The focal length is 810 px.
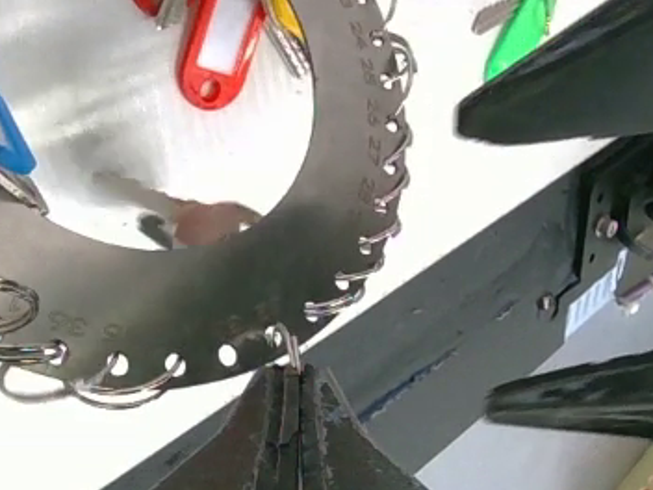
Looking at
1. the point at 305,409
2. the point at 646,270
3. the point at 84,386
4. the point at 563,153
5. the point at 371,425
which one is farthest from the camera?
the point at 646,270

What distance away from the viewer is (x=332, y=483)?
0.087 metres

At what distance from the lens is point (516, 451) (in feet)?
1.747

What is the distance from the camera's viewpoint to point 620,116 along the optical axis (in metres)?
0.169

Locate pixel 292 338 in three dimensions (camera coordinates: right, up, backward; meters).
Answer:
(-0.007, -0.020, -0.169)

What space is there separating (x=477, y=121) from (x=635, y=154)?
337 millimetres

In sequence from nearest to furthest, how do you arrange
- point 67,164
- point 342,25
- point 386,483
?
1. point 386,483
2. point 342,25
3. point 67,164

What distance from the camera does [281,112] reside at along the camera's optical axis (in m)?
0.276

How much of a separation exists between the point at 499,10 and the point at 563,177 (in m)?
0.122

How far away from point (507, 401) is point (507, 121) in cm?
5.7

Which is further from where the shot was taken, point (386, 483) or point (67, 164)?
point (67, 164)

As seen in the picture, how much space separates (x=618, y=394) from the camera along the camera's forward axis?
13.6cm

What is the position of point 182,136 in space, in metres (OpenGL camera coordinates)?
(-0.045, 0.033, -0.250)

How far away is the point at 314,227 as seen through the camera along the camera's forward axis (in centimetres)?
18.1

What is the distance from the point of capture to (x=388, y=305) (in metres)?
0.362

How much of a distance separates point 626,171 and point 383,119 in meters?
0.331

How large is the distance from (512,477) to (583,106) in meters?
0.430

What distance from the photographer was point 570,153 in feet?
1.418

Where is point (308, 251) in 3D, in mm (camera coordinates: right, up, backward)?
(-4, -2, -179)

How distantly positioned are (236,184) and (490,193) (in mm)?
161

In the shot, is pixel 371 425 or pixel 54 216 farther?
pixel 371 425

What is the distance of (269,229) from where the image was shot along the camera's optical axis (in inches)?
7.10
